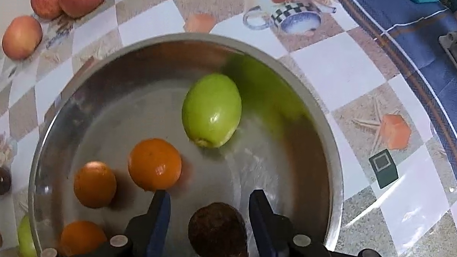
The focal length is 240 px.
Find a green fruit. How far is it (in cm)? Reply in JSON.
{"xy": [212, 106], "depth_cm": 14.0}
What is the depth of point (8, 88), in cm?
25.8
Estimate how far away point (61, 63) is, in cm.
23.3
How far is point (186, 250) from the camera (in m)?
0.148
